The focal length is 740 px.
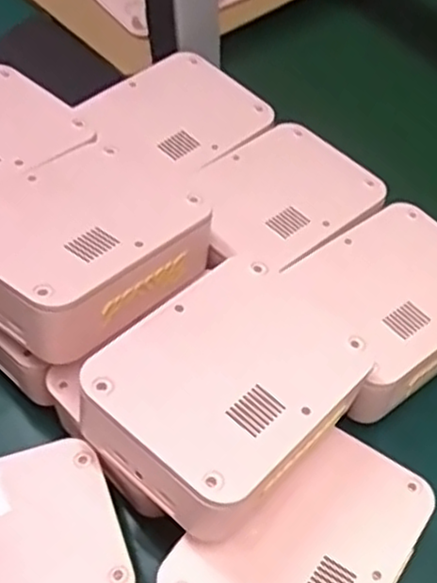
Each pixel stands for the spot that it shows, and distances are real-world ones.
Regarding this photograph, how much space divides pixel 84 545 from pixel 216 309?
0.14m

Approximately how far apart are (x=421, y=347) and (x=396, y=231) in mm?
90

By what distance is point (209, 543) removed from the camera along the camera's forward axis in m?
0.35

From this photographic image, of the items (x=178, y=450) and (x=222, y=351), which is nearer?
(x=178, y=450)

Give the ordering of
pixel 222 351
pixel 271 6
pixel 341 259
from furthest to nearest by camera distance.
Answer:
pixel 271 6 → pixel 341 259 → pixel 222 351

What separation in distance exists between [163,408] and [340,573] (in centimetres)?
11.9

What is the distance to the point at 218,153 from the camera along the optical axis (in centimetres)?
51.0

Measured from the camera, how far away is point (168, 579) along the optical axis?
342 mm

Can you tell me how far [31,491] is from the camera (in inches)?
15.25

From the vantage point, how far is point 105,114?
0.51 metres

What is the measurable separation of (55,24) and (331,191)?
0.32 m

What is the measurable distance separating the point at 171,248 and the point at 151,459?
0.413 feet

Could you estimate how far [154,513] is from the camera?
1.325 feet

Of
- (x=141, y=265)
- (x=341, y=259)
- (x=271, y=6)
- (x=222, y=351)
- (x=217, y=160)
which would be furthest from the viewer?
(x=271, y=6)

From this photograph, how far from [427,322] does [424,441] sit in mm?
71

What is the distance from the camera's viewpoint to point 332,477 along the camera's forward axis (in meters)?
0.37

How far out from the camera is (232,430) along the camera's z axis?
0.33m

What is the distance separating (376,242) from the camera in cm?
46.1

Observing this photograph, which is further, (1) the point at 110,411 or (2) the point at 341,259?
(2) the point at 341,259

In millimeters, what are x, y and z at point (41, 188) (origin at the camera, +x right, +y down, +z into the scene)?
(-99, -57, 434)

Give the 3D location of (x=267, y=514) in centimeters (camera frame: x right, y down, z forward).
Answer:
(2.4, 11.1, 35.9)

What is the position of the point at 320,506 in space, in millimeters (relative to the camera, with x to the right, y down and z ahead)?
(52, 109, 364)

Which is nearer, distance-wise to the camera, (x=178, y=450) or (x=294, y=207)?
(x=178, y=450)
